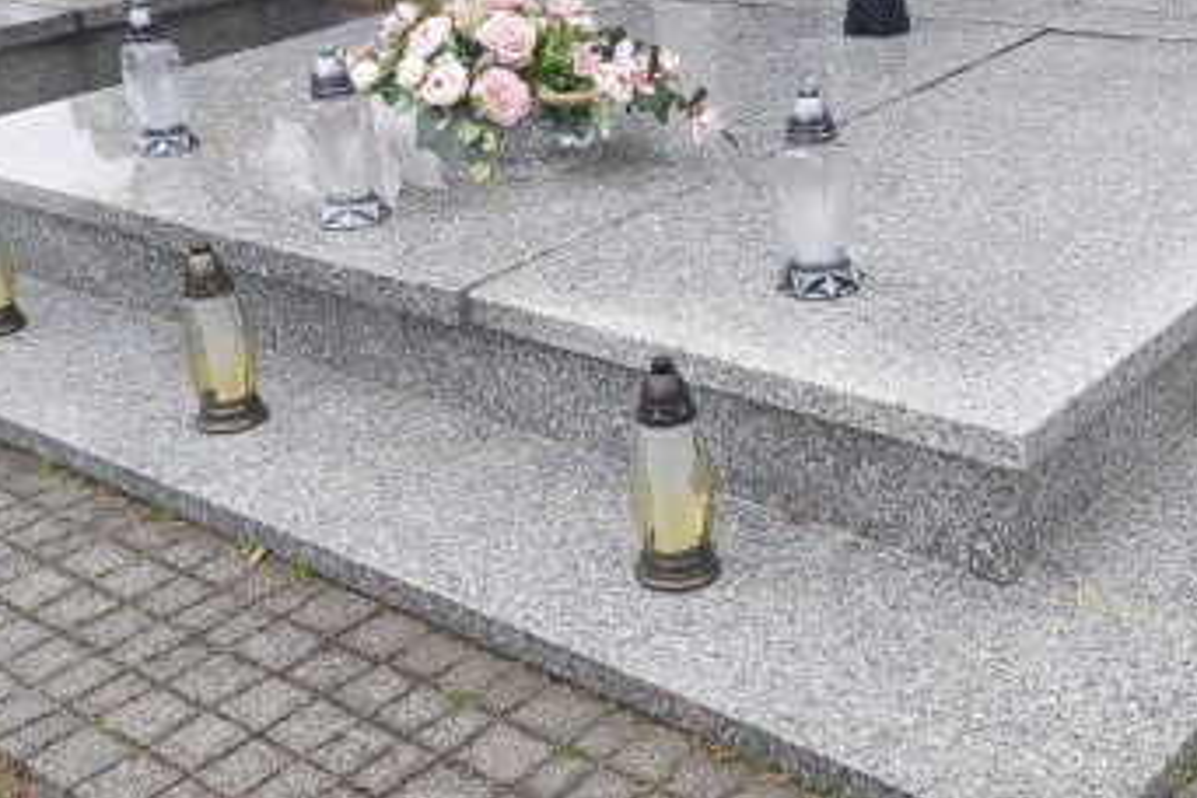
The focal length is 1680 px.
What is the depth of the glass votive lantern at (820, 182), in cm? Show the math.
Edge pixels: (816, 87), (814, 302)
Actual span ≈ 33.6 cm
Span in pixels = sqrt((816 - 814)^2 + (302 - 87)^2) = 215 px
Depth = focal length * actual span / span in pixels = 1680 * 33.6 / 215 = 262.5 cm
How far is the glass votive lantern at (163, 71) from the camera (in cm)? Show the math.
Edge pixels: (141, 4), (167, 155)
Actual span ≈ 34.1 cm
Span in pixels = sqrt((167 - 141)^2 + (155 - 4)^2) = 153 px
Depth = focal length * actual span / span in pixels = 1680 * 34.1 / 153 = 374.4 cm
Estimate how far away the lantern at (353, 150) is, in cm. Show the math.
Edge pixels: (325, 50), (359, 230)
Actual span ≈ 34.4 cm
Span in pixels = sqrt((359 - 325)^2 + (230 - 50)^2) = 183 px
Depth = focal length * actual span / span in pixels = 1680 * 34.4 / 183 = 315.8 cm
